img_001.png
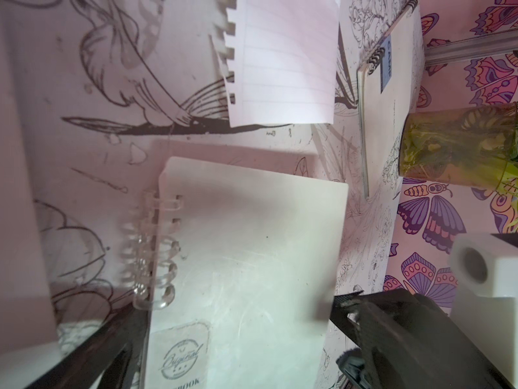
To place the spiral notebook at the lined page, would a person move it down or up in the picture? up
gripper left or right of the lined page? left
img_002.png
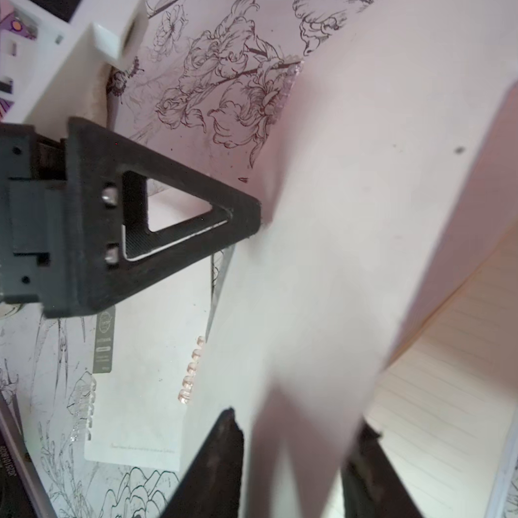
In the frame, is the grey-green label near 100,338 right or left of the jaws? left
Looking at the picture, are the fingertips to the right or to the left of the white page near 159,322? right
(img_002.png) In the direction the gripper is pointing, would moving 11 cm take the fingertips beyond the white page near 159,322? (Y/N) N
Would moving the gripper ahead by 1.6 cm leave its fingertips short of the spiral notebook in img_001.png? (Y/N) Y
